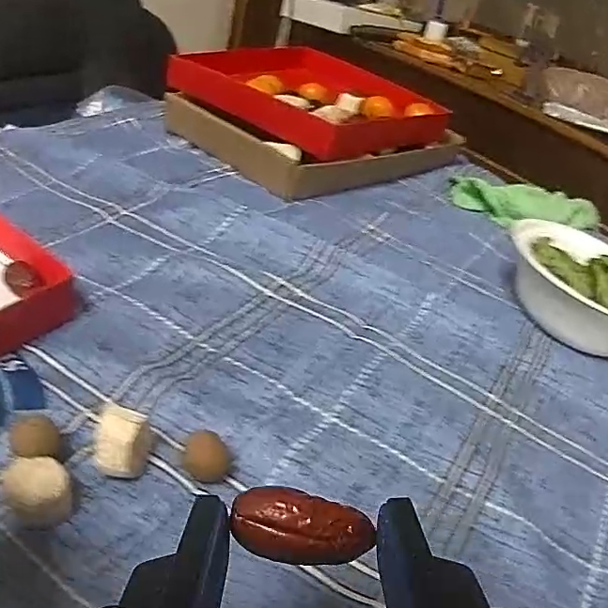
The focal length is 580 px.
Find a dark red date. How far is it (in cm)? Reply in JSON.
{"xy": [304, 524], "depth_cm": 11.7}
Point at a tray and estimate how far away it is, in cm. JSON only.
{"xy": [45, 302], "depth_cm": 28.6}
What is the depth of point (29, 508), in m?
0.201
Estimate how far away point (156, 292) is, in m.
0.347
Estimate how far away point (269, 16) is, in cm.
134.7
